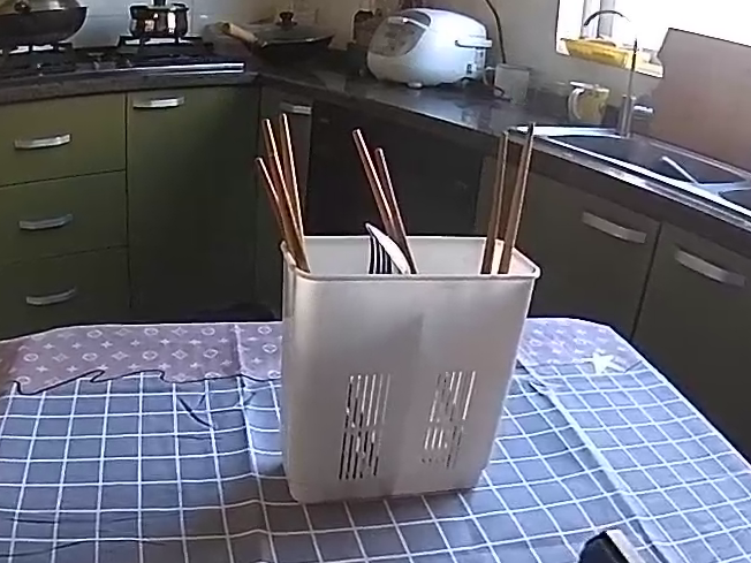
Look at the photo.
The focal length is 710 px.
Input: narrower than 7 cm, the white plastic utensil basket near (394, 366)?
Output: No
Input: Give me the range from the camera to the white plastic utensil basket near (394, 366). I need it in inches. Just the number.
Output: 16
